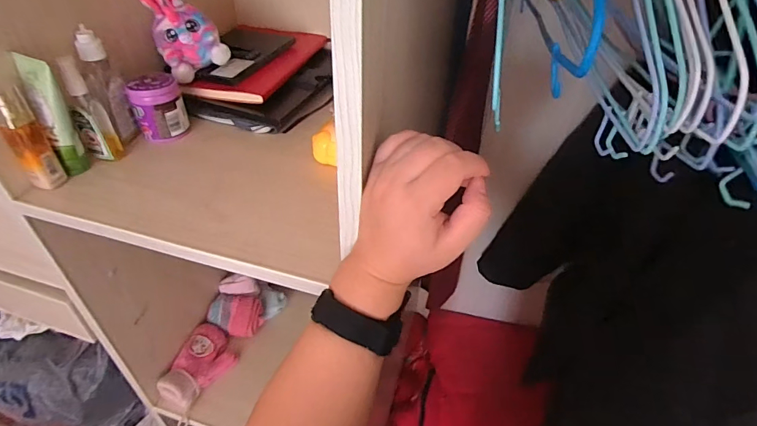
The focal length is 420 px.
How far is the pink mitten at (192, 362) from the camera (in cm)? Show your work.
Edge pixels: (227, 333), (161, 400)
Actual span ≈ 18.8 cm
Span in the image = √((227 − 161)² + (400 − 333)²) = 94 px
Depth = focal length × actual span ÷ span in the image = 420 × 18.8 ÷ 94 = 84.0 cm
